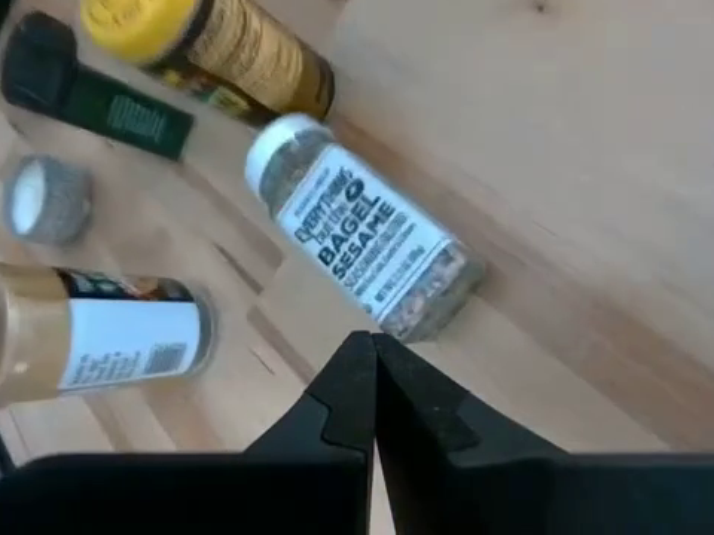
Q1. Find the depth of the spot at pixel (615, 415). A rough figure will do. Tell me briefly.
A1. Approximately 18 centimeters.

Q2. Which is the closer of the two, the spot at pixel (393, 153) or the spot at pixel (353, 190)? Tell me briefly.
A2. The spot at pixel (353, 190) is closer.

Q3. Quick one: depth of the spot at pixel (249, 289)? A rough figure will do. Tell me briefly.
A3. 26 centimeters, roughly.

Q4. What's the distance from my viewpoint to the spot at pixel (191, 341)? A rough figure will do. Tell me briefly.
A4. About 25 centimeters from the camera.

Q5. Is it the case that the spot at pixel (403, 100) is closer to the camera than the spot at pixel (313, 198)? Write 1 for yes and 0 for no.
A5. 0

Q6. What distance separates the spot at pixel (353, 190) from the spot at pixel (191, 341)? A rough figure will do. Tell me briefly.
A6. Around 13 centimeters, point to point.

